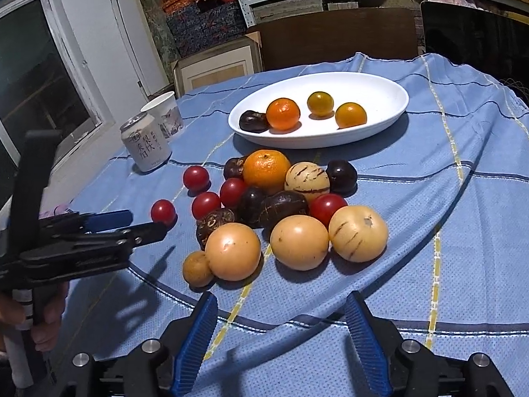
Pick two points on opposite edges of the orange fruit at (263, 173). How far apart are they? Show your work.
Actual span ~ 3.9 cm
Edges: (259, 188), (272, 149)
Span in the image = sqrt((272 - 259)**2 + (188 - 149)**2) = 41 px
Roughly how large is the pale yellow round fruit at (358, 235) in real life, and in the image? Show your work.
Actual span ~ 3.9 cm
Edges: (358, 205), (358, 262)
Span in the image = 262 - 205 = 57 px
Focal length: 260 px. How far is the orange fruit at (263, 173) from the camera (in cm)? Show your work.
Distance = focal length * actual span / span in the image = 260 * 3.9 / 41 = 24.7 cm
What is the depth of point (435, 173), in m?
0.21
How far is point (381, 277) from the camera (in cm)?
16.7
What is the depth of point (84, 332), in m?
0.19
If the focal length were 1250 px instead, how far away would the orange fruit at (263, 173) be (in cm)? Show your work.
Distance = focal length * actual span / span in the image = 1250 * 3.9 / 41 = 118.9 cm
